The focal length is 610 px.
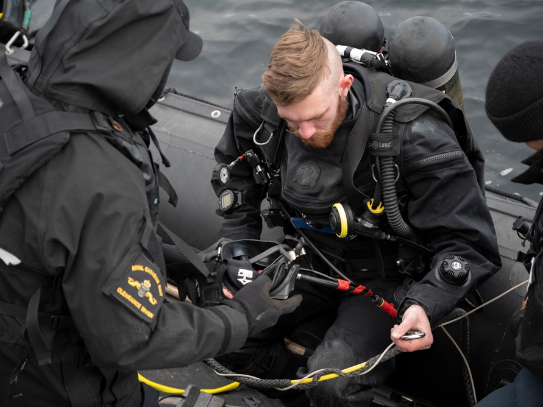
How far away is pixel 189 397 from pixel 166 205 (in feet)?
4.80

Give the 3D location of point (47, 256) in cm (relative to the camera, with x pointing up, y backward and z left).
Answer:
(-15, -173, 63)

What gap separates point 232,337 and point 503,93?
1194 mm

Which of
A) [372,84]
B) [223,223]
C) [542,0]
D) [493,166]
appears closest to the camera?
[372,84]

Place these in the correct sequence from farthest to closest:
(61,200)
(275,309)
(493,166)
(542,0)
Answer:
(542,0)
(493,166)
(275,309)
(61,200)

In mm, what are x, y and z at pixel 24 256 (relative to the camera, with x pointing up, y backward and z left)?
(-156, -1793, 725)

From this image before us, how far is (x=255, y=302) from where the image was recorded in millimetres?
2238

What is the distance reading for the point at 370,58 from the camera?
2.90 m

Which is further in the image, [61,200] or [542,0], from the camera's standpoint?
[542,0]

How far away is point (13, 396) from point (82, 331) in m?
0.50

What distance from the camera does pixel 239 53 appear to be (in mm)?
6639

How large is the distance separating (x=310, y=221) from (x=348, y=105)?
0.57 meters

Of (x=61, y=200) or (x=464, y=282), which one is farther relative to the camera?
(x=464, y=282)

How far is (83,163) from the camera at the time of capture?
1.76 meters

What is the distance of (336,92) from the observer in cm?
260

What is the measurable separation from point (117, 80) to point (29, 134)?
0.96 feet

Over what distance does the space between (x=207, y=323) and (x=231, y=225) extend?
1.24 metres

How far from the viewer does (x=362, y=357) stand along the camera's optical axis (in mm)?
2678

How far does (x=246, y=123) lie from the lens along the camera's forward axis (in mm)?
3101

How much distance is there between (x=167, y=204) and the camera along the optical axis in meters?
3.87

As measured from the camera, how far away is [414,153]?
99.7 inches

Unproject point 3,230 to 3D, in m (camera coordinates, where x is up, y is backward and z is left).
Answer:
(-0.08, -1.79, 0.78)

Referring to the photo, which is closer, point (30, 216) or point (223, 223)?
point (30, 216)
